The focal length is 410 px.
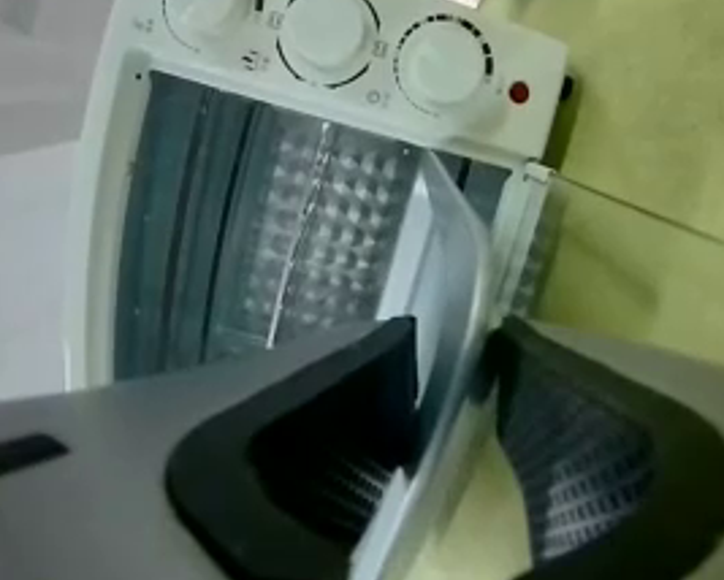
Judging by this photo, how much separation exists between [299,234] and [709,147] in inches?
17.02

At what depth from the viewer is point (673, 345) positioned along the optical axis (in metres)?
0.14

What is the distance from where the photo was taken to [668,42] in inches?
5.17

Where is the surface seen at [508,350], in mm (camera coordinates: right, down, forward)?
(36, 17, 106)

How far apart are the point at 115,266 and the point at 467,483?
260 millimetres

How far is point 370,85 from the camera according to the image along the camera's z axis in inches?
7.46

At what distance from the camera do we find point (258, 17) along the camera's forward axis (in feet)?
0.57

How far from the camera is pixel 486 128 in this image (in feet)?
0.66

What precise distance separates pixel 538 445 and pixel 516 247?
136mm

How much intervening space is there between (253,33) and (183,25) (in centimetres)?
3.8

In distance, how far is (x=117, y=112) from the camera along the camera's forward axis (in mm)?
201

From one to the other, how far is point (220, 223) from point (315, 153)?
0.13m

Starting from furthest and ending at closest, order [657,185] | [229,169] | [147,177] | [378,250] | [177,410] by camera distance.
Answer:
1. [378,250]
2. [229,169]
3. [147,177]
4. [657,185]
5. [177,410]

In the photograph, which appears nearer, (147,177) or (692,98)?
(692,98)

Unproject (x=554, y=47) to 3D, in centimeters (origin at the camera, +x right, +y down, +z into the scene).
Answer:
(10.4, -12.8, 18.0)

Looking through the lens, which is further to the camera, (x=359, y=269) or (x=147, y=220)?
(x=359, y=269)

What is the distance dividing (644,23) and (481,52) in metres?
0.09

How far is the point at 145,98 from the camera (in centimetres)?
20.7

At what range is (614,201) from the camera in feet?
0.57

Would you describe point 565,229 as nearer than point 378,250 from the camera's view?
Yes

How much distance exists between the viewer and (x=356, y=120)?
202 mm

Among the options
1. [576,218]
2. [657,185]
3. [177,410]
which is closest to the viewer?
[177,410]

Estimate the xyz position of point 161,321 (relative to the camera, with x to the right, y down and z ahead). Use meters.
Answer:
(-0.154, 0.030, 0.331)
